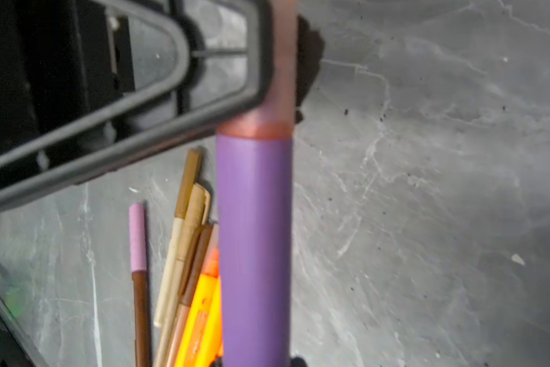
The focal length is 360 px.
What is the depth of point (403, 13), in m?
0.26
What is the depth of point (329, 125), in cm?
25.8
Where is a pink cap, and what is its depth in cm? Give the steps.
Pixel: (136, 214)
Edges: (136, 202), (138, 270)
Apparent span = √((138 − 136)² + (270 − 202)²) = 68 px
Physical span ≈ 5.7 cm
Distance from the camera = focal length × physical span / apparent span = 360 × 5.7 / 68 = 30.2 cm
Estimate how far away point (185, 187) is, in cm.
29.3
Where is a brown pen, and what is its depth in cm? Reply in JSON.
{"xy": [200, 240], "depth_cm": 27.0}
